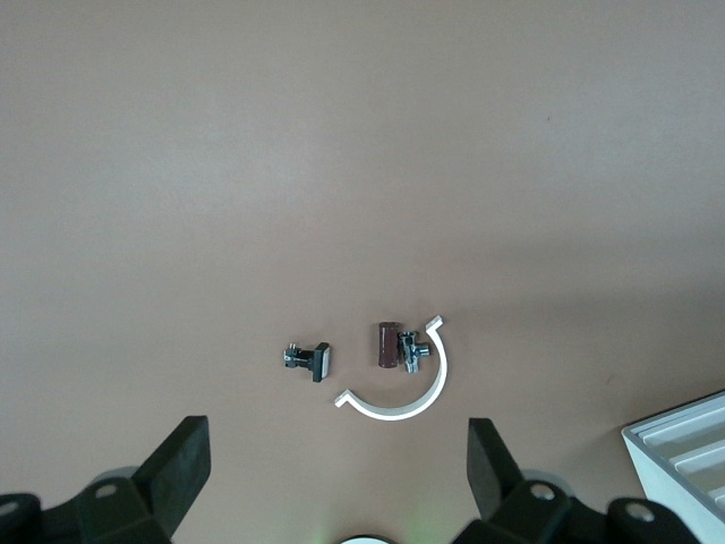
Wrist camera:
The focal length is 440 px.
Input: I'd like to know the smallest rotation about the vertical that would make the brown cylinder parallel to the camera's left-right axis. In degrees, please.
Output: About 90 deg.
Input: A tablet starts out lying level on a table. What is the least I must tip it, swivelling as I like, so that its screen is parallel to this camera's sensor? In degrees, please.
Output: About 10 deg.
